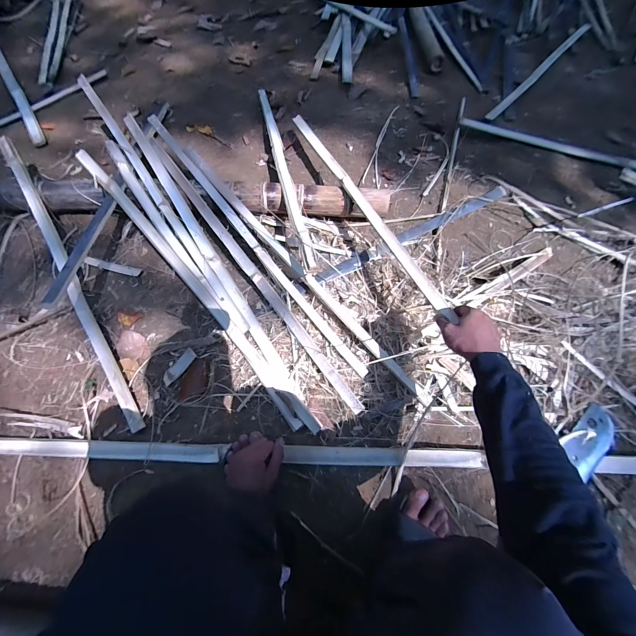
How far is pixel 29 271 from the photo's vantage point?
759mm

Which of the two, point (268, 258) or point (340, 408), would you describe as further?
point (268, 258)

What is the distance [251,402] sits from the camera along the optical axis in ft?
2.065

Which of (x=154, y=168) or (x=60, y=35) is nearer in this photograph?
(x=154, y=168)

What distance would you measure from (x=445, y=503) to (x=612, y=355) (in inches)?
19.63

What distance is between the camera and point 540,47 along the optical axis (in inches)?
48.59

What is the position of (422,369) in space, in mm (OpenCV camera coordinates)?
(236, 117, 628)

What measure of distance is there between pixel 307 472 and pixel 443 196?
2.765 feet

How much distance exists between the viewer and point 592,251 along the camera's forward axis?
0.772m

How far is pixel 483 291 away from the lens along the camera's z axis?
0.667 metres

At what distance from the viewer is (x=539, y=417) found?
349 millimetres

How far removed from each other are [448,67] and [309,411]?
141.9 centimetres

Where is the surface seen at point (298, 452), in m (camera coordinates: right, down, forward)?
(-0.041, 0.279, 0.576)

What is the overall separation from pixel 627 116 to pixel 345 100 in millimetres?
1084

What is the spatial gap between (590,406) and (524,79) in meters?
1.262

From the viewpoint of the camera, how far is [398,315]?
2.254 feet

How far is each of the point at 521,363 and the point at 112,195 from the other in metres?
1.053

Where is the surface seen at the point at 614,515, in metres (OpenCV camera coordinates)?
(0.585, 0.390, 0.549)

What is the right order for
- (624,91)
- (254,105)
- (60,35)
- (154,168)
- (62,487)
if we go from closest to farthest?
(62,487) → (154,168) → (254,105) → (624,91) → (60,35)

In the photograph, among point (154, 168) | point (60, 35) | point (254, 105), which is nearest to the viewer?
point (154, 168)

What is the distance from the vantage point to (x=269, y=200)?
746 millimetres

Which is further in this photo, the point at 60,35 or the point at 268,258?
the point at 60,35

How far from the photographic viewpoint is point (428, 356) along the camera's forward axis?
2.122 feet
